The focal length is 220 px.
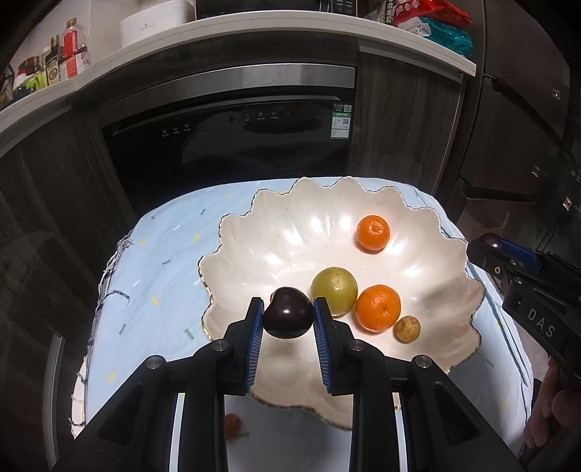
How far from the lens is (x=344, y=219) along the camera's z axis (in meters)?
0.295

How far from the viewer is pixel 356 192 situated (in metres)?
0.287

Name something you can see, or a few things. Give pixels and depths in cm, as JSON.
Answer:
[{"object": "bowl", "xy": [454, 254], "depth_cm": 20.7}]

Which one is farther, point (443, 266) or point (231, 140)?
point (231, 140)

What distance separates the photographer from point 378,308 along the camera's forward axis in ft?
0.609

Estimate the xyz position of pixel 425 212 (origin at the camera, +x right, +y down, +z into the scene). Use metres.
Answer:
(0.175, -0.045, 0.243)

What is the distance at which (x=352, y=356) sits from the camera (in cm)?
7.0

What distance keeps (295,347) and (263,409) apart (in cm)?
6.8

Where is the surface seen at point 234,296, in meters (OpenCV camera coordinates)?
(-0.051, 0.046, 0.205)

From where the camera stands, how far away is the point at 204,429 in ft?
0.128

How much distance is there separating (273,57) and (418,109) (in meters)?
0.351

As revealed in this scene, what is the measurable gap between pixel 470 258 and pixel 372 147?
433 mm

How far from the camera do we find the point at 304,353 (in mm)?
193

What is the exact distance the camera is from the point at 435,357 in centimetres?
15.0

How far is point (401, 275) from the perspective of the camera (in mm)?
249

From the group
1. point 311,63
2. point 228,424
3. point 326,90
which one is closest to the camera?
point 228,424

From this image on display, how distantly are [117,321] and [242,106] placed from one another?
0.430 meters

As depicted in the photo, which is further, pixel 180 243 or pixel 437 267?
pixel 180 243
